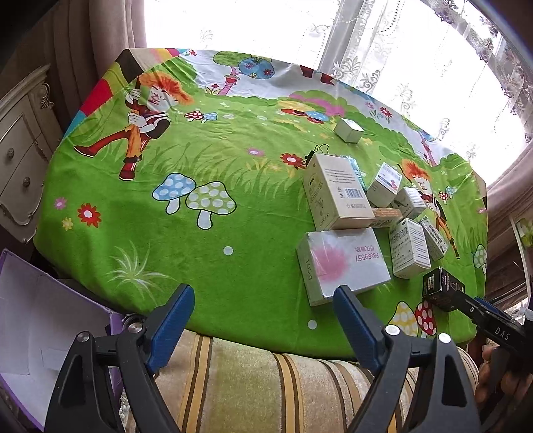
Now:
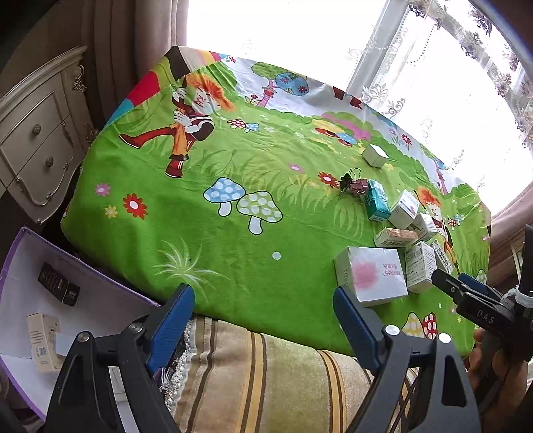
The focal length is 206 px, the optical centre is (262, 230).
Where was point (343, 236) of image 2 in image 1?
[309, 221]
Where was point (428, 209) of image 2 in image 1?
[415, 182]
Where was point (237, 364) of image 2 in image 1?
[180, 373]
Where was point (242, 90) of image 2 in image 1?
[203, 82]
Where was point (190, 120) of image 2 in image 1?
[145, 120]
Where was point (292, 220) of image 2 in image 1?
[247, 210]
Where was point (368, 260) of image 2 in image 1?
[334, 245]
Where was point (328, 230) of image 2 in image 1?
[291, 216]
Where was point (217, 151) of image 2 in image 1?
[170, 147]
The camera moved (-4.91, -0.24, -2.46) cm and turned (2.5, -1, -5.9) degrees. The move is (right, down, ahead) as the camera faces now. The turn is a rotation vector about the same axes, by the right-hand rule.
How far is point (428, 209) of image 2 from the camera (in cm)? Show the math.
In image 1: (415, 182)
Lens distortion: too large to triangulate
Depth by eye ≈ 38.1 cm
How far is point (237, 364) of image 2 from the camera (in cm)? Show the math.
In image 1: (180, 373)
Lens distortion: too large to triangulate
Depth by eye ≈ 13.7 cm
